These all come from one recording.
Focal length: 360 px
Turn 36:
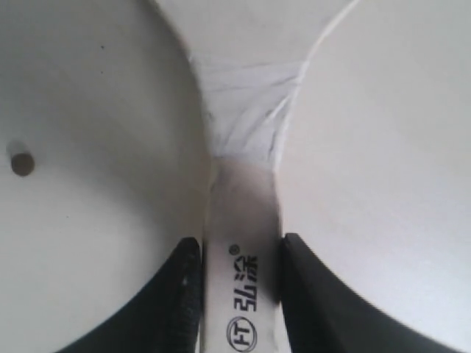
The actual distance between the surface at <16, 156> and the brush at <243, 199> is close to 7.5 cm.
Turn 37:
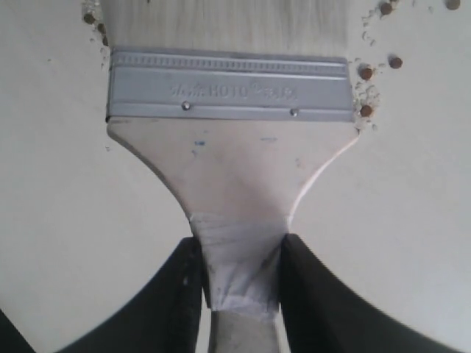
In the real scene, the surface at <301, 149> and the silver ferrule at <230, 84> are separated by 3.3 cm, point to point.
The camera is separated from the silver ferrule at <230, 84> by 12.2 cm.
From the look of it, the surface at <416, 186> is 26.2 cm from the camera.
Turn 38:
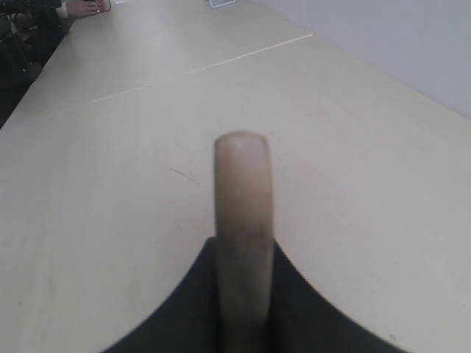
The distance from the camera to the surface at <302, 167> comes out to 42.6 cm.
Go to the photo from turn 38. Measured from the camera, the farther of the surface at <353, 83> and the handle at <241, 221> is the surface at <353, 83>.
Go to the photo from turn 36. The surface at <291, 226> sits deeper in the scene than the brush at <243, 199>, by 2.3 cm.
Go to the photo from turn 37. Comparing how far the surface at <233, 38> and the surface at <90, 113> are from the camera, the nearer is the surface at <233, 38>.
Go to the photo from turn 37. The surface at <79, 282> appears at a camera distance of 32.0 cm.
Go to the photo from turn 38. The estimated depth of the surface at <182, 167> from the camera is 48.4 cm.
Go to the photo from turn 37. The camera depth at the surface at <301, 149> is 12.4 cm.
